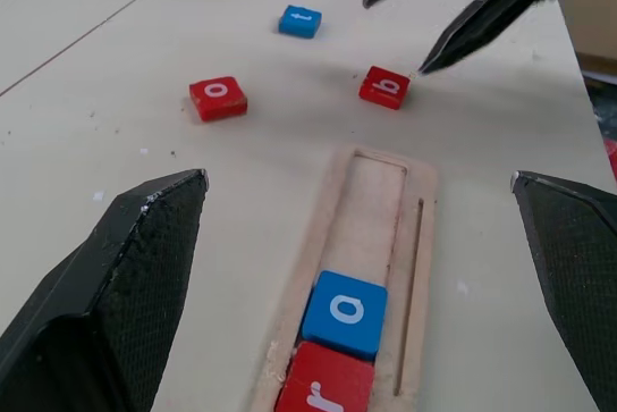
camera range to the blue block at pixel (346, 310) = 18 centimeters.
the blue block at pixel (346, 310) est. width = 3 centimeters.
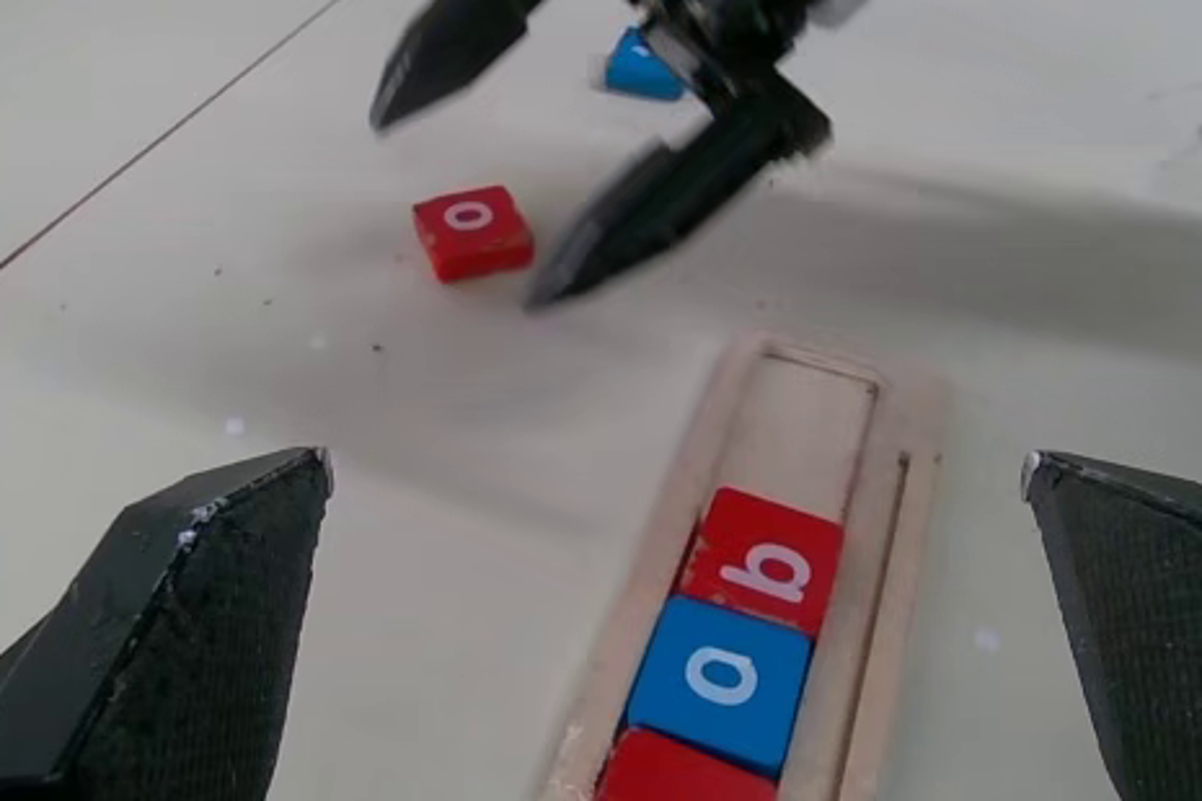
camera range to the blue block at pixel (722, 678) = 20 centimeters.
